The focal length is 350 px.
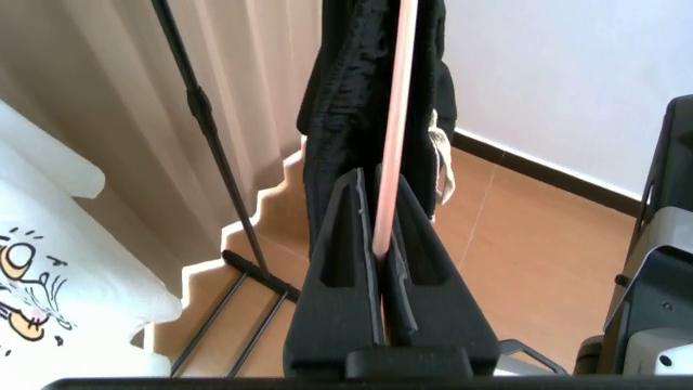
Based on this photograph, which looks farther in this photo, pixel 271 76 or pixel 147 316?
pixel 271 76

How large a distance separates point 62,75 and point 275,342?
3.078 ft

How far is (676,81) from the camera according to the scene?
3.574ft

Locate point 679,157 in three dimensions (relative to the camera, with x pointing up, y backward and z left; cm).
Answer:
(3.9, -36.3, -35.9)

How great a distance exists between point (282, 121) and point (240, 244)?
52.5 cm

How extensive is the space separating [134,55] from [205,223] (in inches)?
22.52

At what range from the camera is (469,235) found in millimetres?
1460

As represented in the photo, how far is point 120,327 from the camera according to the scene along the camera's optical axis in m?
0.699

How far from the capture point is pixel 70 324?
51.5 cm

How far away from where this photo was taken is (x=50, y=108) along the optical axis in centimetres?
63.7

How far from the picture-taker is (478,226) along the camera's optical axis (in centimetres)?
148.2

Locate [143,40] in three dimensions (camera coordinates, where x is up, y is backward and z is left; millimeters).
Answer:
(307, -690, 393)

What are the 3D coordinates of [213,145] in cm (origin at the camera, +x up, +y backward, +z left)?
(9.3, -65.7, 24.0)

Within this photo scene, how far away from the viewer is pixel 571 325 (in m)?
1.207

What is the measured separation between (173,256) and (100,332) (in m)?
0.543

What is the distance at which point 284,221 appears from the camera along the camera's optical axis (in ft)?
4.795

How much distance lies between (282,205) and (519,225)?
3.315ft

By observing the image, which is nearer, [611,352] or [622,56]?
[611,352]

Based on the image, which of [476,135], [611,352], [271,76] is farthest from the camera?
[476,135]

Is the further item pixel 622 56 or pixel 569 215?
pixel 569 215

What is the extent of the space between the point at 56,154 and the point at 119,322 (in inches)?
14.10

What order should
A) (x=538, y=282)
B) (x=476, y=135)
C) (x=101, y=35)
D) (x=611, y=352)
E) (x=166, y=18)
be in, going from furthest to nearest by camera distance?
(x=476, y=135), (x=538, y=282), (x=101, y=35), (x=166, y=18), (x=611, y=352)

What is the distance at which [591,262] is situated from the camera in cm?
134.0
